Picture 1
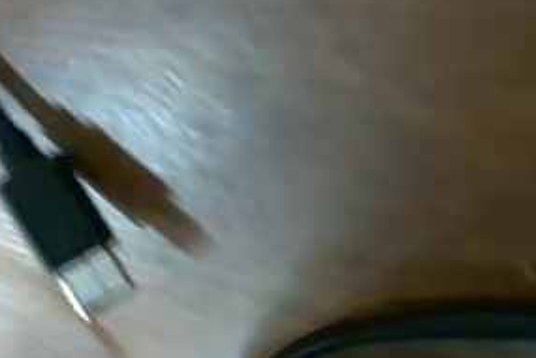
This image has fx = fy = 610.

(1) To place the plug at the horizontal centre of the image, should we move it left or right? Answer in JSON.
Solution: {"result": "right"}
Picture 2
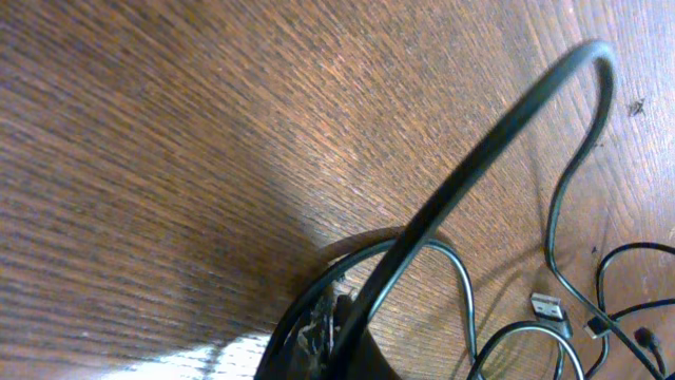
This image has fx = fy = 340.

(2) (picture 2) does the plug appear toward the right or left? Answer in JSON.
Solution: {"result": "right"}
